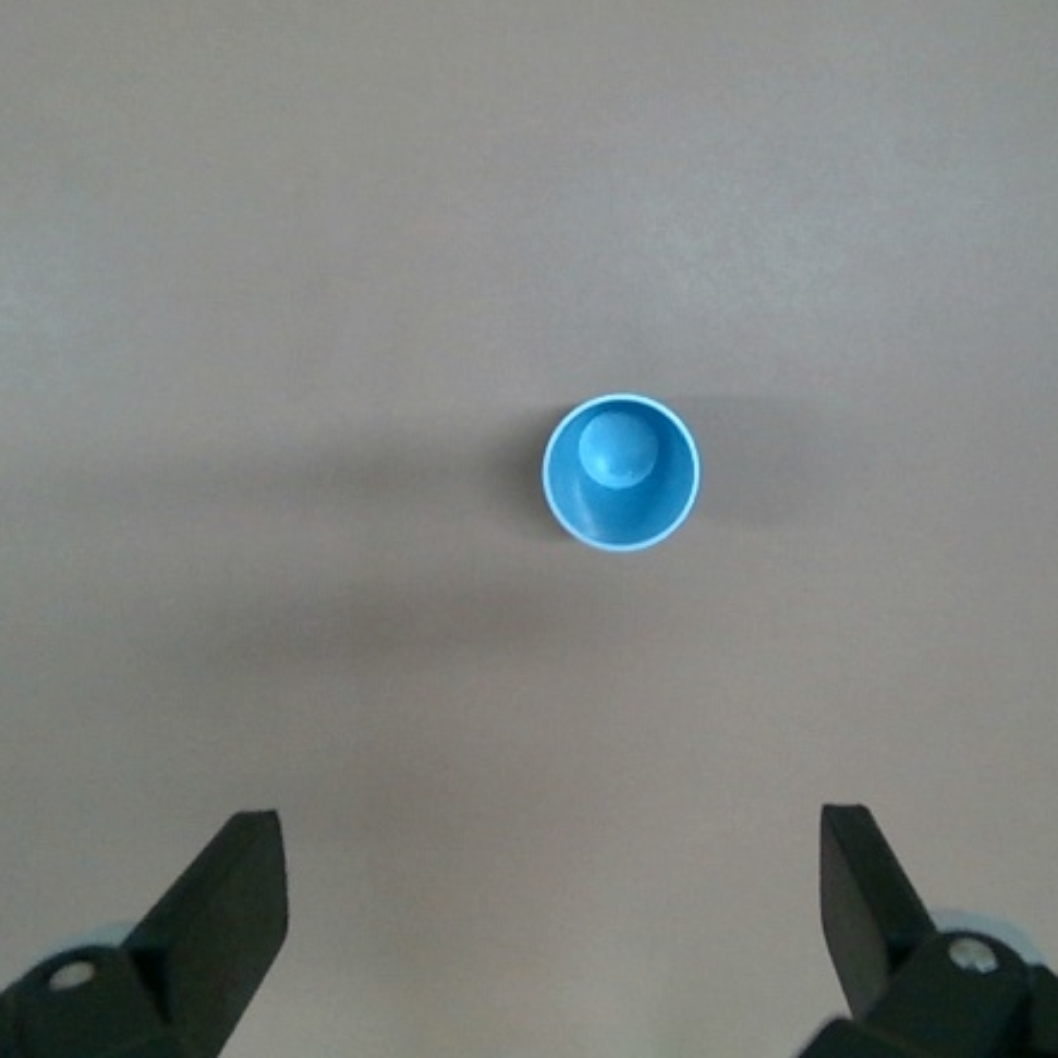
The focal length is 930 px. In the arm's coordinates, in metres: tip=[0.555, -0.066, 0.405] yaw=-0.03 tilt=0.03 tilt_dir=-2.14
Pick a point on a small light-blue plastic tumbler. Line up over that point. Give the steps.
Small light-blue plastic tumbler: at (621, 458)
Where the gripper would land: (600, 492)
Offset right in the image: about 0.012 m
Offset up in the image: about 0.019 m
Image right, in the arm's axes = (cos(yaw), sin(yaw)) = (cos(-0.03), sin(-0.03)) = (1.000, -0.030)
Image up, in the arm's axes = (-sin(yaw), cos(yaw)) = (0.030, 1.000)
Move = offset right * image right + offset up * image up = 0.012 * (1.000, -0.030) + 0.019 * (0.030, 1.000) = (0.013, 0.019) m
Goal = tip + move = (0.555, -0.066) + (0.013, 0.019) = (0.568, -0.047) m
Distance to move = sqrt(0.013^2 + 0.019^2) = 0.023 m
Lined up to begin with (within 0.02 m)? 0.023 >= 0.02, so no
